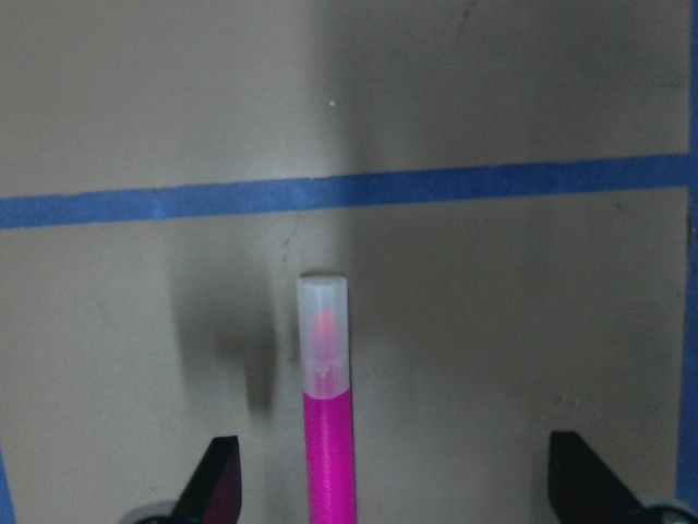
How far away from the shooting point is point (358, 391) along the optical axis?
6.78 inches

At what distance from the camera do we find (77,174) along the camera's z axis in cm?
16.1

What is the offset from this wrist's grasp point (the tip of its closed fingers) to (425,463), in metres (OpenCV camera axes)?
(0.013, 0.012, 0.016)

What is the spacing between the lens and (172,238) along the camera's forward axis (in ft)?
0.538

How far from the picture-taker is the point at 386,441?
0.575 ft

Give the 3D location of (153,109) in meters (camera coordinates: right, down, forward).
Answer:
(-0.061, -0.048, 0.157)

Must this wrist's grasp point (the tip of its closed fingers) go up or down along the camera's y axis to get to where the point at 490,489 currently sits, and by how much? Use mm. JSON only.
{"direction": "down", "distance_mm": 22}

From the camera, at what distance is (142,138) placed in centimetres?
15.8

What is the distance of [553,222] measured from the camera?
0.161 m

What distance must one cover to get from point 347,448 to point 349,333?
39 mm

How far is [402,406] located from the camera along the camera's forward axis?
0.173 metres

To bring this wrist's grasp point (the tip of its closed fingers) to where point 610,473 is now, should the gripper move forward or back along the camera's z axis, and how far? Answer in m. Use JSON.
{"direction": "back", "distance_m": 0.040}

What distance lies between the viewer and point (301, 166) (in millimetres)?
159

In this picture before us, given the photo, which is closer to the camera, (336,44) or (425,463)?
(336,44)

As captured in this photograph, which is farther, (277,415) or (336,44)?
(277,415)

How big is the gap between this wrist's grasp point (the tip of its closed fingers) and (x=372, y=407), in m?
0.016

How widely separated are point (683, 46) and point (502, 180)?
0.066 meters

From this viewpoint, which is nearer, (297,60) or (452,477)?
(297,60)

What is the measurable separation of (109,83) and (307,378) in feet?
0.363

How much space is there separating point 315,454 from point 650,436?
11.5 cm

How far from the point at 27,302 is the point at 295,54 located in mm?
120

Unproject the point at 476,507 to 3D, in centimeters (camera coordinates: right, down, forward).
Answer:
(4.4, 8.6, 17.9)

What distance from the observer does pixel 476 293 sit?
0.165m

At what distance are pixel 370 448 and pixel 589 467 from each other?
0.075 meters

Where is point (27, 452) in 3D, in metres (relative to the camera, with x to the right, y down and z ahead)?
(-0.115, 0.067, 0.179)
